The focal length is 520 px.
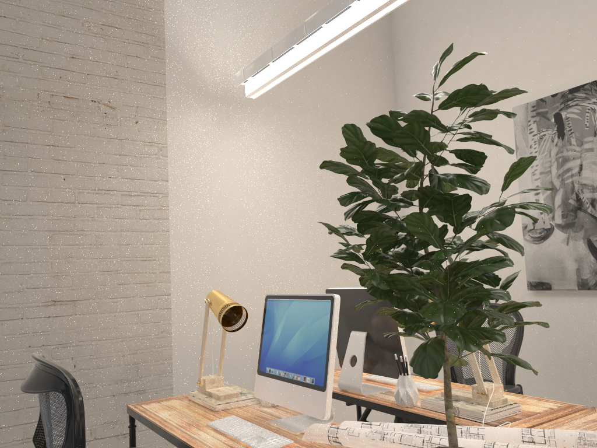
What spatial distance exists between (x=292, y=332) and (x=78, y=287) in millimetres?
1453

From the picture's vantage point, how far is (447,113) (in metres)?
3.87

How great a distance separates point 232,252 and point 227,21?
5.11 feet

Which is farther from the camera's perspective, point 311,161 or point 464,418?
point 311,161

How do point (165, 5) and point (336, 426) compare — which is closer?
point (336, 426)

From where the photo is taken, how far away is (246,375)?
3.31 m

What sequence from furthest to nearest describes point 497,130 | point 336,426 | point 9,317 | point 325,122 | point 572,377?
point 325,122 → point 497,130 → point 572,377 → point 9,317 → point 336,426

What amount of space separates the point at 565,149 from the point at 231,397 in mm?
2377

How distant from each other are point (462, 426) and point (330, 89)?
2.90 metres

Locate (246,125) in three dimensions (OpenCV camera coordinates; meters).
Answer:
(-0.35, -0.72, 3.49)

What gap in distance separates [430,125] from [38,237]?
2.32 metres

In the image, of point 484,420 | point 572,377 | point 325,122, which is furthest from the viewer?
point 325,122

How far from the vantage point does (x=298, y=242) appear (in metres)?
3.63

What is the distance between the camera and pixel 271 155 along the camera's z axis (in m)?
3.58

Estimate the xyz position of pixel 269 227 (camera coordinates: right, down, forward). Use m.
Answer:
(-0.20, -0.03, 3.51)

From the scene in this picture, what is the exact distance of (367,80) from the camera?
4157mm

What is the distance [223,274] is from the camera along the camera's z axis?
3289 mm

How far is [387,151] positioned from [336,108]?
2.74 m

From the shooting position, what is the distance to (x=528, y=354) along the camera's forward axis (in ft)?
10.8

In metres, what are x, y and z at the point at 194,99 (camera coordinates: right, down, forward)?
(-0.66, -0.84, 3.30)

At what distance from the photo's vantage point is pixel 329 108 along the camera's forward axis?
391 cm

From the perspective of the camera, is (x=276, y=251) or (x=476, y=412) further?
(x=276, y=251)

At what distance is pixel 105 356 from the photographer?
2.84 m
